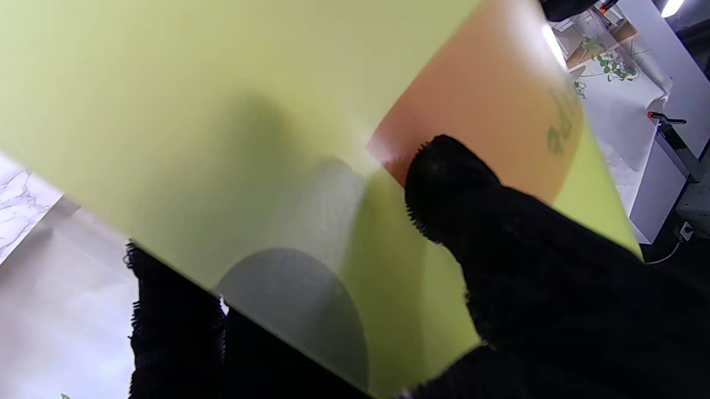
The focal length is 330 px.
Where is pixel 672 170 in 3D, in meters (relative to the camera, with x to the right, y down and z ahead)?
(1.798, -0.163, 1.878)

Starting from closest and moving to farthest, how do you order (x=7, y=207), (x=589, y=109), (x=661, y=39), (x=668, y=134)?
1. (x=7, y=207)
2. (x=589, y=109)
3. (x=661, y=39)
4. (x=668, y=134)

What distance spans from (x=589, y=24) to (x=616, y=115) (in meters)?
0.29

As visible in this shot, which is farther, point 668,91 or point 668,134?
point 668,134

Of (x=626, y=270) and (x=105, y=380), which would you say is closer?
(x=626, y=270)

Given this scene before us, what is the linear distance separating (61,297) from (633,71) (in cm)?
153.8

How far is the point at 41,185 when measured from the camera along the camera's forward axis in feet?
1.08

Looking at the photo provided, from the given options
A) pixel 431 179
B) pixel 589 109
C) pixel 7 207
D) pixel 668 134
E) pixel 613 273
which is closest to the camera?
pixel 613 273

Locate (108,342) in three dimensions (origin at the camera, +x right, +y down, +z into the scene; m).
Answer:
(-0.335, 0.194, 0.429)

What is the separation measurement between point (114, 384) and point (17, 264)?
0.648 ft

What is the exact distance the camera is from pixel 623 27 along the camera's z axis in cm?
106.8

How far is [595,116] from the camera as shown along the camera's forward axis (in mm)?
984

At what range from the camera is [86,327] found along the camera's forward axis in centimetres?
41.8

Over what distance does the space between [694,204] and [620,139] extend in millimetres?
1324

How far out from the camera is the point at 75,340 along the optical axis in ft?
1.34

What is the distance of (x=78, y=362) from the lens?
1.329ft

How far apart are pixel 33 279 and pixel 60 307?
0.154 ft

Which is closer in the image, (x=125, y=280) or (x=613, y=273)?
(x=613, y=273)

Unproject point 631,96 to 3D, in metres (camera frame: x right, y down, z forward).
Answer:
(0.884, -0.330, 1.062)

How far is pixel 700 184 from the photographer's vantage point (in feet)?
5.92

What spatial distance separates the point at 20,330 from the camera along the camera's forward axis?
1.247 ft

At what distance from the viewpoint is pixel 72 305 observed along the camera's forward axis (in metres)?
0.41

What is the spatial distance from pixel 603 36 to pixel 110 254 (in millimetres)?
1389
